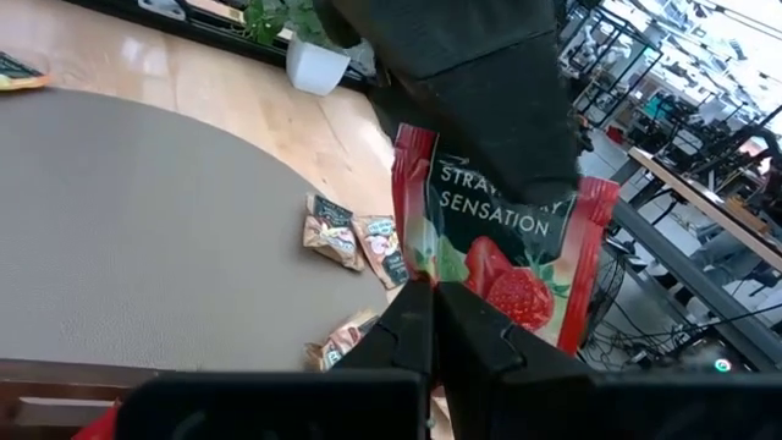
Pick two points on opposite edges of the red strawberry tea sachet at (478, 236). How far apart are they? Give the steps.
Physical size ~ 5.8 cm
Edge pixels: (397, 213), (596, 269)
Size in pixels = sqrt((596 - 397)**2 + (269 - 213)**2) = 207 px
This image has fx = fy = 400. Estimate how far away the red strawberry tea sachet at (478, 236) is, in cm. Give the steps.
Depth = focal length * physical size / size in pixels = 400 * 5.8 / 207 = 11.2 cm
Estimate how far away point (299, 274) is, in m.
0.30
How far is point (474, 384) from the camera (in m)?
0.07
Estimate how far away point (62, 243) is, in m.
0.23
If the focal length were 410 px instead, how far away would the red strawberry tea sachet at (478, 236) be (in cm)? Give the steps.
Depth = focal length * physical size / size in pixels = 410 * 5.8 / 207 = 11.5 cm
